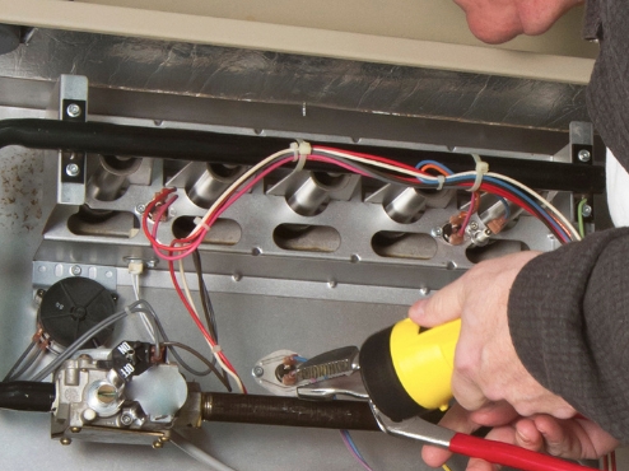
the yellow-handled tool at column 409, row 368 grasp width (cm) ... 6.5
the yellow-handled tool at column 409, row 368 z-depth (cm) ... 110.2
